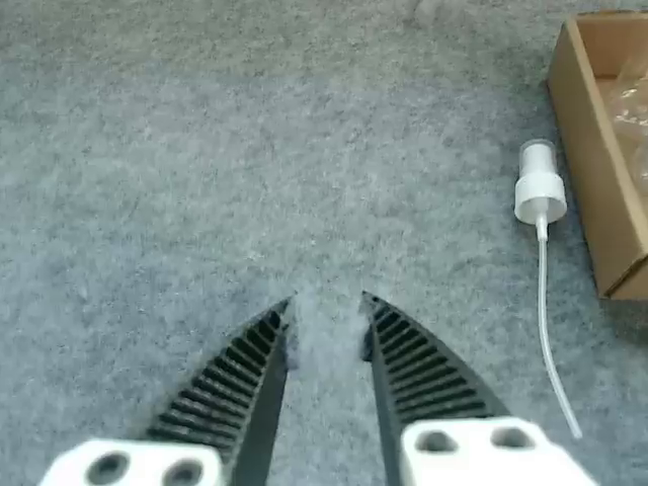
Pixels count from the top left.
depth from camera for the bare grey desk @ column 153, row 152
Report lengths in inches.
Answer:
Its depth is about 10.8 in.
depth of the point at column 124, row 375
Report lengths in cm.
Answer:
20.6 cm or so.
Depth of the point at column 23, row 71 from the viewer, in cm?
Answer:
I'd estimate 32.8 cm.
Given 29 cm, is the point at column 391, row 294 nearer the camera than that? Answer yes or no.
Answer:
yes
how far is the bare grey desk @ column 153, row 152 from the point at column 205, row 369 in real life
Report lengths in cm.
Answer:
My estimate is 20.5 cm.
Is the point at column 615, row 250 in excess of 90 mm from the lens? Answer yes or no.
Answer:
yes
